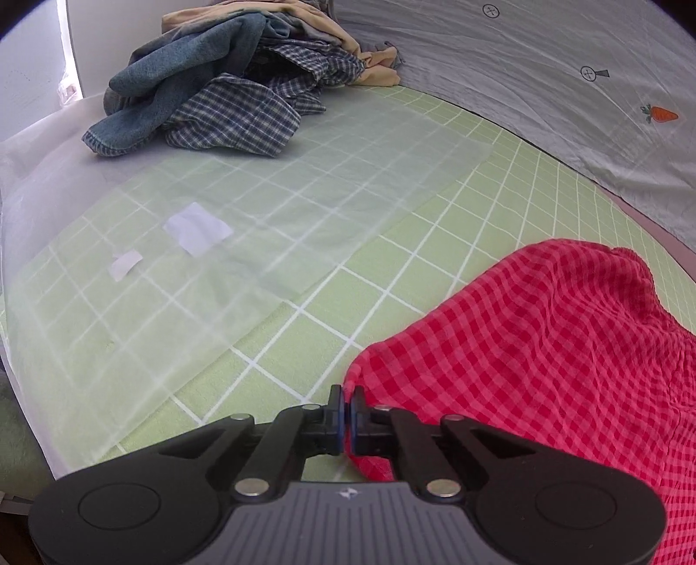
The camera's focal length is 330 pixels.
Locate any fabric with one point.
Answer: (544, 370)
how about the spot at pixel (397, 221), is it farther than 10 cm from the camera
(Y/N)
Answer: Y
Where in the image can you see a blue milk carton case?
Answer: This photo doesn't show any blue milk carton case.
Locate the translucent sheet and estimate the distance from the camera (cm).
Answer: (208, 244), 23 cm
